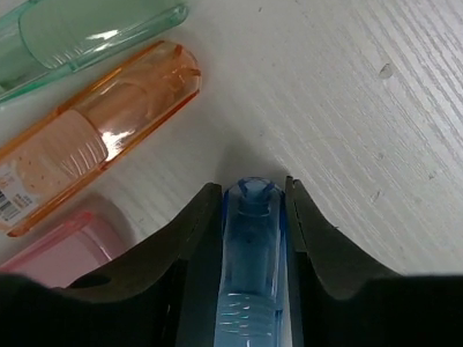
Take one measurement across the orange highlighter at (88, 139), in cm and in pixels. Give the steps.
Real size: about 2.4 cm
Opposite edges: (63, 104), (108, 167)
Size in pixels = sqrt((108 - 63)^2 + (167 - 104)^2) = 77 px
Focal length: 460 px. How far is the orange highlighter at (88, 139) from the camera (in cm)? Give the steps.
Distance = focal length * real size / size in pixels = 460 * 2.4 / 77 = 14.3 cm
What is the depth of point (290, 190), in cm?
13.2
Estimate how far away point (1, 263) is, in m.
0.159
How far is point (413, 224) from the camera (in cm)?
15.4
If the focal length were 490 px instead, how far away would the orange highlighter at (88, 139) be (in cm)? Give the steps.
Distance = focal length * real size / size in pixels = 490 * 2.4 / 77 = 15.3 cm
